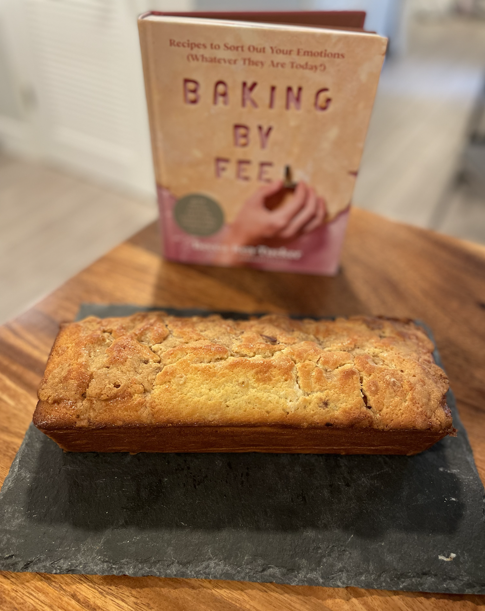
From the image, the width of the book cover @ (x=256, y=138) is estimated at 7.4 inches.
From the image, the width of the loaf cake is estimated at 3.8 inches.
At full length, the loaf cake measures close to 11.9 inches.
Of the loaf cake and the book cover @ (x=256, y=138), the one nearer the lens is the loaf cake.
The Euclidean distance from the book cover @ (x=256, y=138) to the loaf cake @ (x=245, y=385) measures 9.0 inches.
